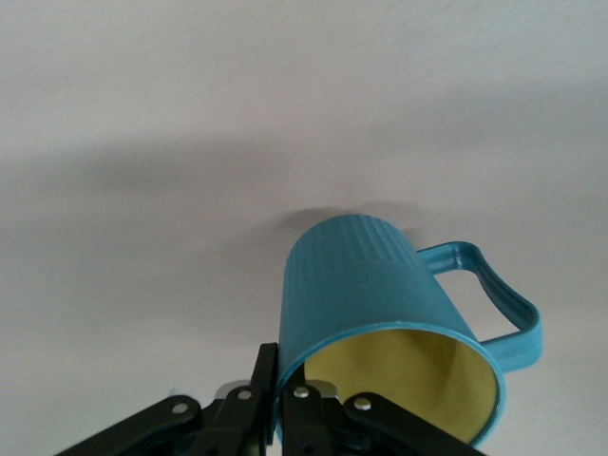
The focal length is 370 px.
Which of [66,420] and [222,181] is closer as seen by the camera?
[222,181]

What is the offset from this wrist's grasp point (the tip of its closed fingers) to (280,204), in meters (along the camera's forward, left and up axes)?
(0.081, 0.006, 0.076)

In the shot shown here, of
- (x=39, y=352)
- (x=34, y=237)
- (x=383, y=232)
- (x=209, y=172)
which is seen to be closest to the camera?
(x=383, y=232)

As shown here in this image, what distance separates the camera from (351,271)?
15.9 cm

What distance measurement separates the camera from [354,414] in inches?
4.15

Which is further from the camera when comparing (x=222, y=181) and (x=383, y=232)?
(x=222, y=181)

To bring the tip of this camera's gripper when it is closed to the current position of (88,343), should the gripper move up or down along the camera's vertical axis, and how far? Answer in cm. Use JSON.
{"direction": "down", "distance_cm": 3.3}

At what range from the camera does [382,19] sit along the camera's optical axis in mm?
205

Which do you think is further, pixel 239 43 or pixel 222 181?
pixel 222 181

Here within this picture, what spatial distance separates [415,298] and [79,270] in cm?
24.7

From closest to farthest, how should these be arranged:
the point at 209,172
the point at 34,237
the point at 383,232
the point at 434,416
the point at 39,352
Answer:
the point at 434,416 < the point at 383,232 < the point at 209,172 < the point at 34,237 < the point at 39,352

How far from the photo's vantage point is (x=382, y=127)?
0.740ft

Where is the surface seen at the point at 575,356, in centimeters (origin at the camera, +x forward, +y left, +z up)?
(27.8, -20.6, -9.7)

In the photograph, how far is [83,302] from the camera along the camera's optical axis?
0.922 feet

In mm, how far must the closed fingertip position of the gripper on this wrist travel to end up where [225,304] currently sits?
122

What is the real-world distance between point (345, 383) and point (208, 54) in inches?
7.90

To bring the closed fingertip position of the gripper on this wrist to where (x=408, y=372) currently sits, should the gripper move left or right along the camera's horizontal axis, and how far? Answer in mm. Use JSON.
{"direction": "right", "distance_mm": 65}

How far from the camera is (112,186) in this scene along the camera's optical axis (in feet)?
0.807

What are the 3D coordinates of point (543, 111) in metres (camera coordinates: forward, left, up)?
(0.218, -0.142, 0.071)

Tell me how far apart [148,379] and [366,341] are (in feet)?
0.656

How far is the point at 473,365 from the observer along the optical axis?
0.518 ft

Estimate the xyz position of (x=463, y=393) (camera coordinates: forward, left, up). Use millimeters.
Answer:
(163, -70, -73)

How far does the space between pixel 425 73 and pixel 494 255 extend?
0.426 feet

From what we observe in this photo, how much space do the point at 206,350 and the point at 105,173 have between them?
0.152 metres

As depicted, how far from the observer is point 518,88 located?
0.214 metres

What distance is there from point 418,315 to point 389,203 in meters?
0.122

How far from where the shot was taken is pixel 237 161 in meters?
0.236
